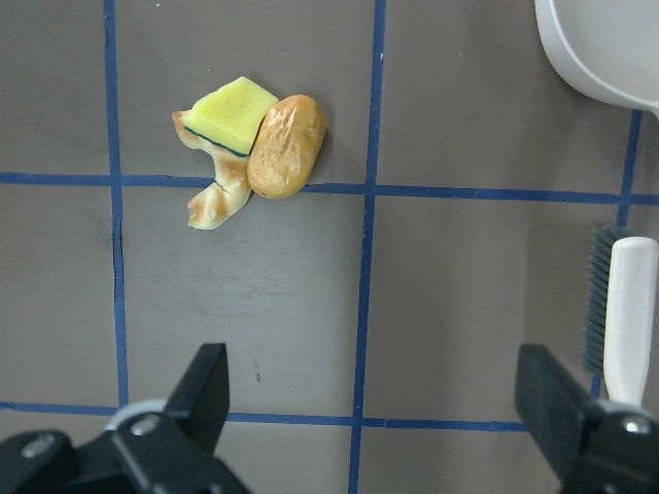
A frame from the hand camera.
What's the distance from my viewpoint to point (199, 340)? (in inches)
18.3 in

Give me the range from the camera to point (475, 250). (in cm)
45.4 cm

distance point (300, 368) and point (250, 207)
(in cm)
16.5 cm

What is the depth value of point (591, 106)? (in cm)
44.0 cm

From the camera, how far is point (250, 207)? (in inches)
17.8 in

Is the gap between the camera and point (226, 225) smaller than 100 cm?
yes

